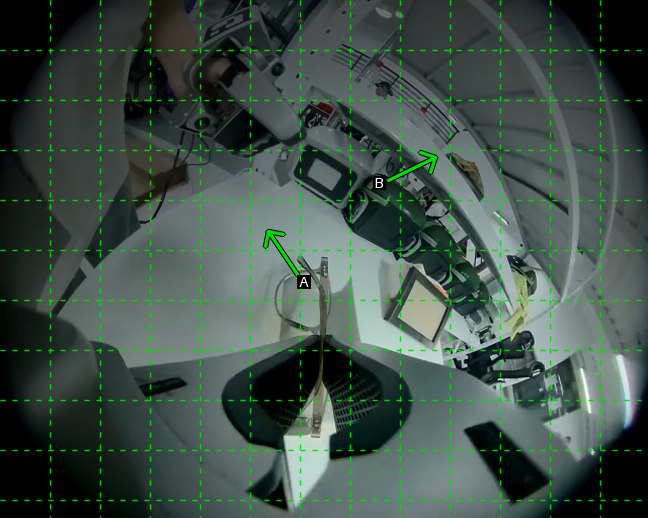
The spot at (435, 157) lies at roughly 0.25m from the camera.
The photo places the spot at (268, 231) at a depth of 0.24m.
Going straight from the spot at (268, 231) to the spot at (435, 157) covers 0.37m.
